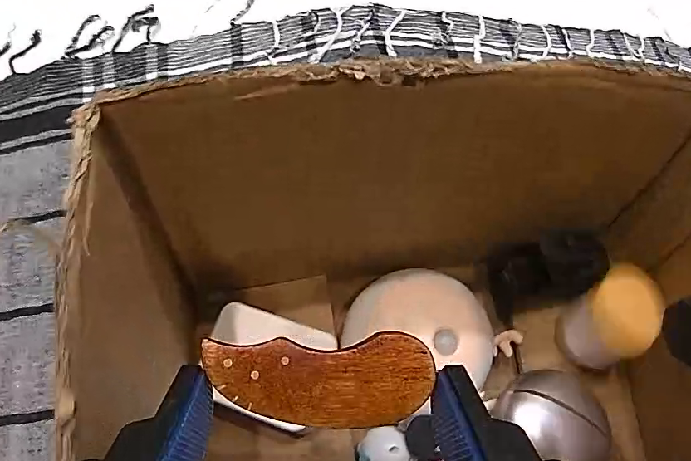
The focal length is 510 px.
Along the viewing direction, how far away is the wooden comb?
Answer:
About 11.6 cm
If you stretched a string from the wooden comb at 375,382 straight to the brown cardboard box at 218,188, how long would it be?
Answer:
About 8.8 cm
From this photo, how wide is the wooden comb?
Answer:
About 1.9 cm
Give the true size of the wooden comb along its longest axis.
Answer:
About 5.2 cm
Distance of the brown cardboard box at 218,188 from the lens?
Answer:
About 16.9 cm
